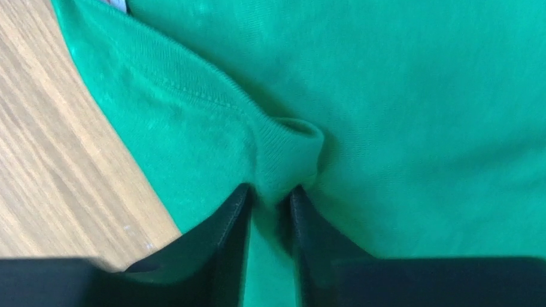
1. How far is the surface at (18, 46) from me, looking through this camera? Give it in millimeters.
184
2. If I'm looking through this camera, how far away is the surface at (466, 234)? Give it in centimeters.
13.9
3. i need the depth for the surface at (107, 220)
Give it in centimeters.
20.2
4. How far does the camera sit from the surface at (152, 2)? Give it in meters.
0.146
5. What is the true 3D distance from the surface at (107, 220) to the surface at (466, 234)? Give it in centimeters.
16.7
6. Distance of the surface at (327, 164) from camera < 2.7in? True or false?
False
